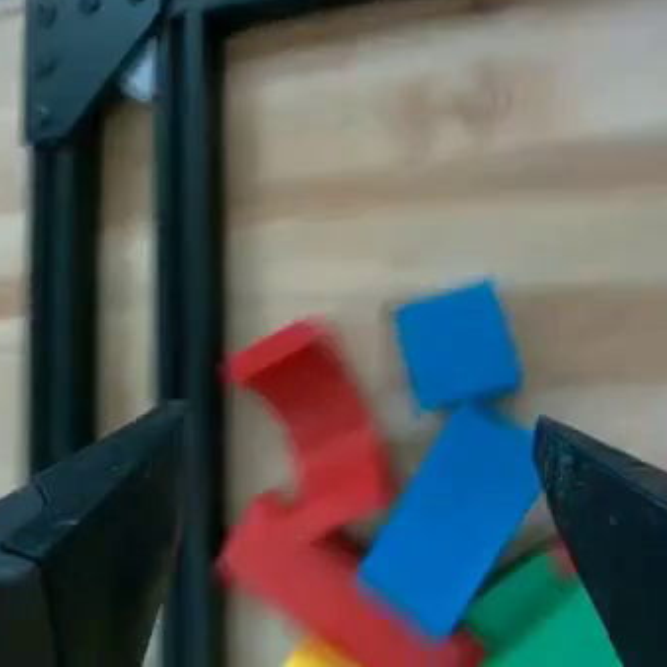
**Is the blue cube leftward or rightward of the gripper? Answer in a sentence.**
Relative to my fingers, the blue cube is on my right.

**From the jaws, how far left or right is the red block? Answer in a sentence.**
Lining my fingers up with the red block takes a sideways move of 9 mm to the left.

**What's the along-axis gap between the gripper tips and the red block? Answer in a sentence.**
The gripper's remaining advance to be level with the red block is 89 mm.

**How far away along the pointing direction is the blue cube from the gripper fingertips? Answer in a sentence.**
The gripper's remaining advance to be level with the blue cube is 77 mm.

